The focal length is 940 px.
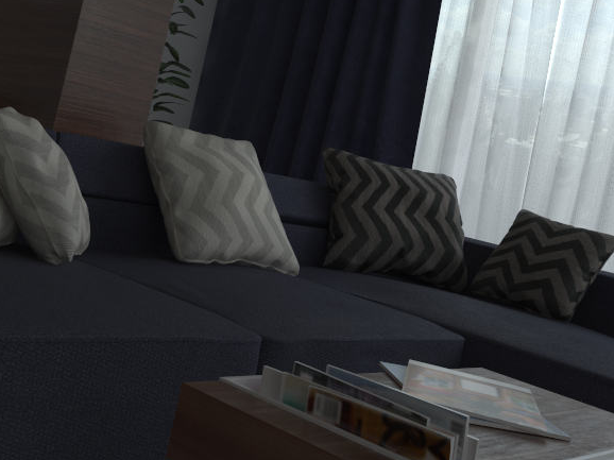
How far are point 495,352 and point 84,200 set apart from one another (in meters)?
1.17

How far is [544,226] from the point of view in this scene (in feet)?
11.2

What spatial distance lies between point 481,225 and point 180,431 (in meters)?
3.20

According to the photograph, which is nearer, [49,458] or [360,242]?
[49,458]

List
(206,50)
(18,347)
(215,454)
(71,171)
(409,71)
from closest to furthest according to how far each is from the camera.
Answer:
(215,454) → (18,347) → (71,171) → (409,71) → (206,50)

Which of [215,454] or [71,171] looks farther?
[71,171]

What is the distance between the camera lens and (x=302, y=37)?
502cm

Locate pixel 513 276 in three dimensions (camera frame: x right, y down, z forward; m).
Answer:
(0.72, 0.16, 3.31)

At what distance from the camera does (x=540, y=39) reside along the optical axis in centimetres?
425

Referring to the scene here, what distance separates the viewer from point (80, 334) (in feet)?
5.39

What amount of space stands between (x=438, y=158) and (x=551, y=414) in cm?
306

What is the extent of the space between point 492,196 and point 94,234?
219cm

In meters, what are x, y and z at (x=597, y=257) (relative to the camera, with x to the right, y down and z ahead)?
(1.00, 0.09, 3.26)

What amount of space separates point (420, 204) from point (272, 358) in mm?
1607

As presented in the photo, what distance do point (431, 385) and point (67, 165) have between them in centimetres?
114

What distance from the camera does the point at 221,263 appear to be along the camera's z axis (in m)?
2.76

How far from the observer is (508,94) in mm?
4308

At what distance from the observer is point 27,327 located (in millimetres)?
1584

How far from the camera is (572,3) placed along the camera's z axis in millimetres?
4130

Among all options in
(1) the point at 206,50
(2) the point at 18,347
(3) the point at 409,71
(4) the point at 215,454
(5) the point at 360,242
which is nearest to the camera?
(4) the point at 215,454

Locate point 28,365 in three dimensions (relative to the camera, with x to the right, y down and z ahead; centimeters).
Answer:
(-45, 22, 157)

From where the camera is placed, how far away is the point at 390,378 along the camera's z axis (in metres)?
1.62

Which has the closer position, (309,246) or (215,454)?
(215,454)
